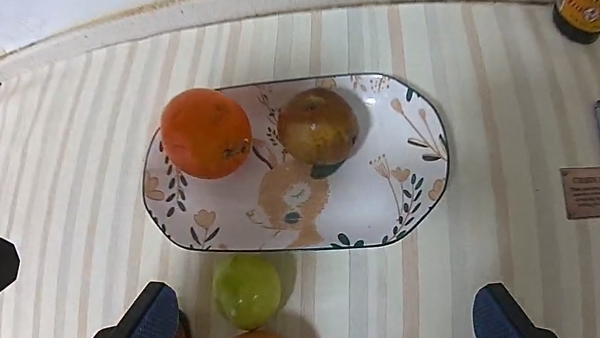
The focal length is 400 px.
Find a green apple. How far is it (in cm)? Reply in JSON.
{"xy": [247, 290], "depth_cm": 28.9}
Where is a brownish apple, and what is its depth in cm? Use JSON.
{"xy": [317, 124], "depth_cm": 30.9}
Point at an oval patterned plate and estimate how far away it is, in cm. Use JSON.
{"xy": [392, 204], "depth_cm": 33.3}
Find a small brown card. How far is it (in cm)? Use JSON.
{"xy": [595, 194], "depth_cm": 31.3}
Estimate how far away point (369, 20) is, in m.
0.413
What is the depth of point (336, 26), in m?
0.417
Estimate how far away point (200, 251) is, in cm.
35.5
